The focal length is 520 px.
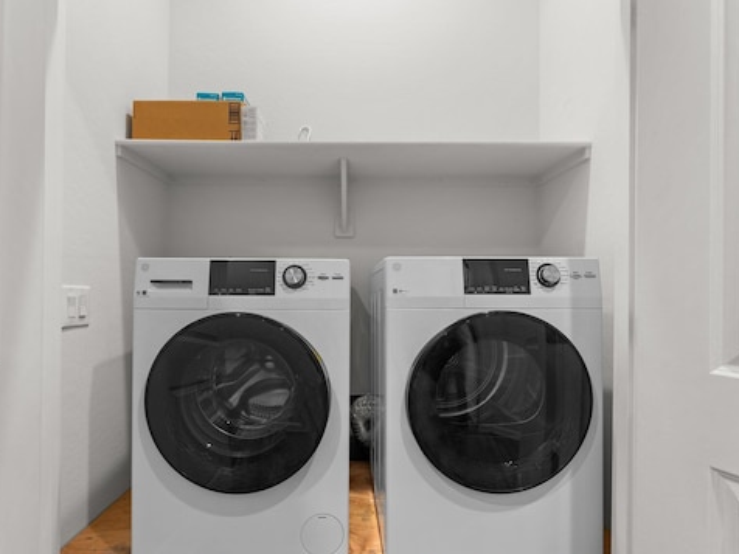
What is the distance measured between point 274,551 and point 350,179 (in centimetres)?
141

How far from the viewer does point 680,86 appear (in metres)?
1.06

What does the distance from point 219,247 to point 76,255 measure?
2.58 ft

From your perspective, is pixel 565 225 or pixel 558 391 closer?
pixel 558 391

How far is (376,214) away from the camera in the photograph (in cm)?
218

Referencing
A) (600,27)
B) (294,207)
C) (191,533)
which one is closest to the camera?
(191,533)

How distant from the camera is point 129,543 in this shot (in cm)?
139

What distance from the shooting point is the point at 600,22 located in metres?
1.61

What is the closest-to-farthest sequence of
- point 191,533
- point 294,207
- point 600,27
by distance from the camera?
point 191,533, point 600,27, point 294,207

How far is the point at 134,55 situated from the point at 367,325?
132 centimetres

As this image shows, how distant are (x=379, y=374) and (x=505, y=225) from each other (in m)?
1.00

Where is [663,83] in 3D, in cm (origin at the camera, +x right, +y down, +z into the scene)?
(61, -40, 111)

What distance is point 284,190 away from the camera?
2169 millimetres

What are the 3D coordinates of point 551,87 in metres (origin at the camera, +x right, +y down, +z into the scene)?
(0.71, -0.74, 2.05)

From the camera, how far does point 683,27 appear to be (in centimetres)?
105

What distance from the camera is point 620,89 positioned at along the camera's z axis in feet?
4.25

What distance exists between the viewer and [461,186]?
86.4 inches

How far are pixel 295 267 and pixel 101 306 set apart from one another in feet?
2.17

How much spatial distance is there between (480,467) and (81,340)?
1.15m

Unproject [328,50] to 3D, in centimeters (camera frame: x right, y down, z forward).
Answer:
(-18, -96, 219)

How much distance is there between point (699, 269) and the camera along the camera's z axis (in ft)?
3.29

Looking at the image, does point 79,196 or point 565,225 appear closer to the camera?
point 79,196

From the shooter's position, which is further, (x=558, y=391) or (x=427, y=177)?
(x=427, y=177)
